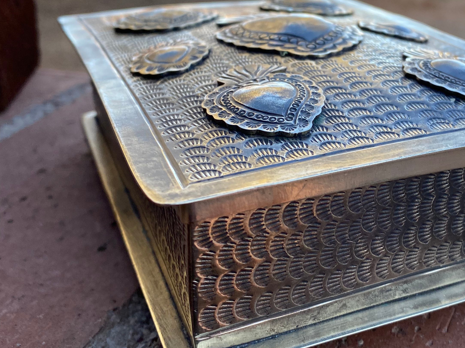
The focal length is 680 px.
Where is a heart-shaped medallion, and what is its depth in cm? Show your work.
Location: (292, 35)
Opposite edges: (218, 32), (361, 37)
Apparent span = √((361 − 218)² + (37 − 32)²) = 143 px
True span ≈ 5.3 cm
Depth = focal length × true span / apparent span = 680 × 5.3 / 143 = 25.2 cm
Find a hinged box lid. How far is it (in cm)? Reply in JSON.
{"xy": [345, 125], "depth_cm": 18.9}
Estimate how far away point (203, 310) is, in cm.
17.2
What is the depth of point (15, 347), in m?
0.19
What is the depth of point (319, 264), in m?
0.18
